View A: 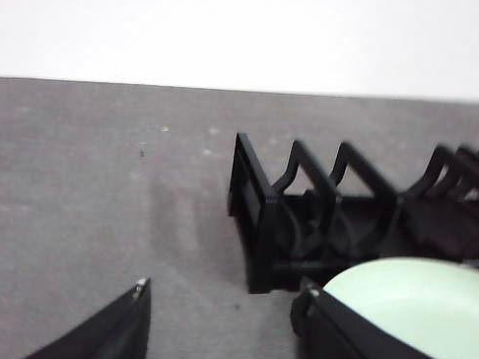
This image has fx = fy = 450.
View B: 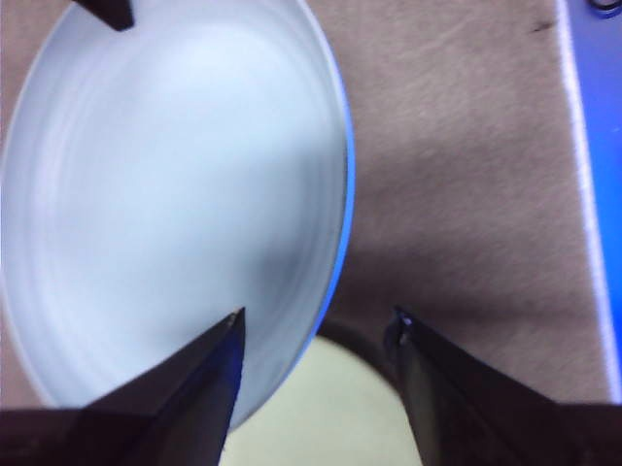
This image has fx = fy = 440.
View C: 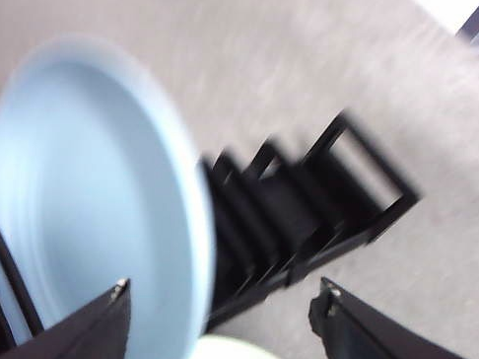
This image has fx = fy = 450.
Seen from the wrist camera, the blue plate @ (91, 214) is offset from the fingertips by 3.3 in to the left.
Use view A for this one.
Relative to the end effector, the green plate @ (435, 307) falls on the right.
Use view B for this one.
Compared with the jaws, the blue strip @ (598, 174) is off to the right.
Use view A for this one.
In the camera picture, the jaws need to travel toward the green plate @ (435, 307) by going down.
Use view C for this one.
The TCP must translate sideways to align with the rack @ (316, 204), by 3.1 in to the right.
